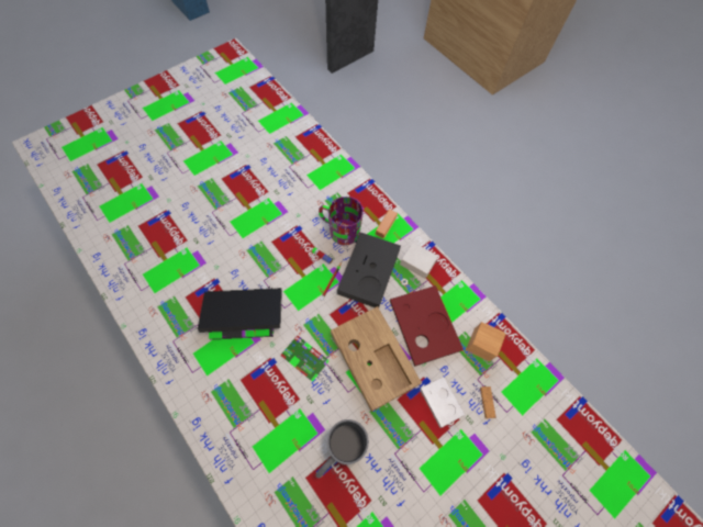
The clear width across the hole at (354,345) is 2.4 cm.
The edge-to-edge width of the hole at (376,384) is 2.1 cm.
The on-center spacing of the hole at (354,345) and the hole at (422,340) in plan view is 14.1 cm.
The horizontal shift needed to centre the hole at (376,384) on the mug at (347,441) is 11.6 cm.
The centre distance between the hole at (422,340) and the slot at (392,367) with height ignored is 8.7 cm.
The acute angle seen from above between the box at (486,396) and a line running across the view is 87°.
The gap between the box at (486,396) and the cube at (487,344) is 5.1 cm.
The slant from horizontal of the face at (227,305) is 15°.
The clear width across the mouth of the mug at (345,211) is 7.2 cm.
